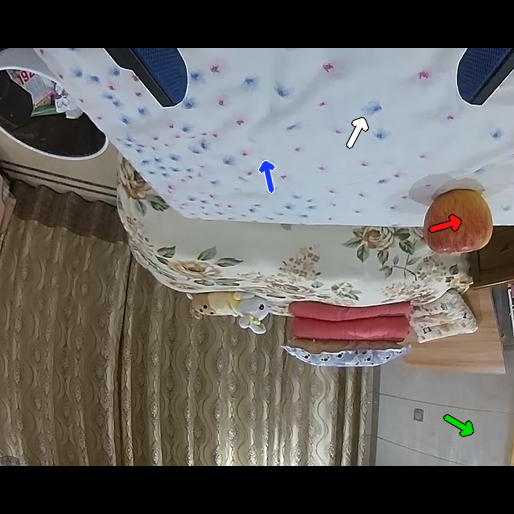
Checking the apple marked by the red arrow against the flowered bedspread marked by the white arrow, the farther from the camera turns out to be the apple.
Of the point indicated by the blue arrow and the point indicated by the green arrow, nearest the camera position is the point indicated by the blue arrow.
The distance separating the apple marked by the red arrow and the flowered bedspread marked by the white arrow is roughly 0.18 m.
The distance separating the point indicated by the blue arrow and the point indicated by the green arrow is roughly 2.01 m.
